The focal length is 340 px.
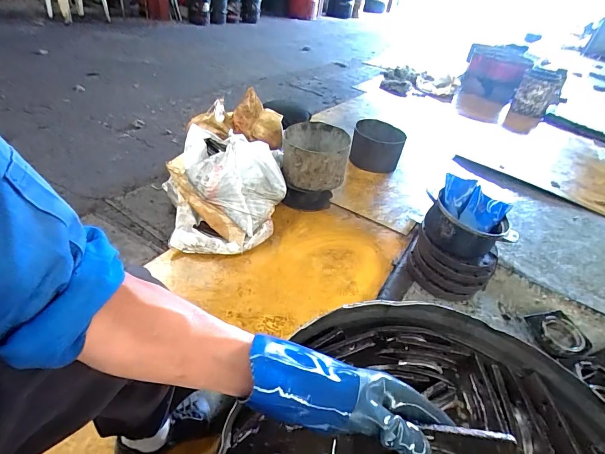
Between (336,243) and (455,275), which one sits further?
(336,243)

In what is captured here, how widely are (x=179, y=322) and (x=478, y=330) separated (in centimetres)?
51.6

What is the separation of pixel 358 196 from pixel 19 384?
55.81 inches

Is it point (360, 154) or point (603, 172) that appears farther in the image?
point (603, 172)

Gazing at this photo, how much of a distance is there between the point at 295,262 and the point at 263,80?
1.82 metres

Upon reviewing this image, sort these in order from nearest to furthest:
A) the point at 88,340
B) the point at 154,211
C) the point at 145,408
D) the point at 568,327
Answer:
the point at 88,340 < the point at 145,408 < the point at 568,327 < the point at 154,211

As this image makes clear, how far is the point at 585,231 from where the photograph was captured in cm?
163.5

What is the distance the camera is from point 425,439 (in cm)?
33.9

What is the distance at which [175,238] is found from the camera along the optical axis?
1.20 m

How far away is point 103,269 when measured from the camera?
314 mm

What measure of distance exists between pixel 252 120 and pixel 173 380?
4.035 feet

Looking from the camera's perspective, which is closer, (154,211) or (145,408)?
(145,408)

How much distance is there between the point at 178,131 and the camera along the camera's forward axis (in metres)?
1.80

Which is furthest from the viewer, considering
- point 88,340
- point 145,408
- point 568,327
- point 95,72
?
point 95,72

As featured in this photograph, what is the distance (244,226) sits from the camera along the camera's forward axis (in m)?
1.28

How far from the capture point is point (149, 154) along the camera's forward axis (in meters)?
1.62

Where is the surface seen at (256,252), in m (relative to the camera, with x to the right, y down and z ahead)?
(-0.169, 0.091, 1.250)

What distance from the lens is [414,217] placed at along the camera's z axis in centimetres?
149.2

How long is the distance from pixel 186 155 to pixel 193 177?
0.10 meters

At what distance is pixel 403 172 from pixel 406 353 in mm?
1475

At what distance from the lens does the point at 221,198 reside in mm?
1238

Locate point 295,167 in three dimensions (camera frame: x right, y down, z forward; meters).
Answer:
(-0.027, -0.239, 1.384)

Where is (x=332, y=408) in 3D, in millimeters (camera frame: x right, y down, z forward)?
(30, 180, 342)
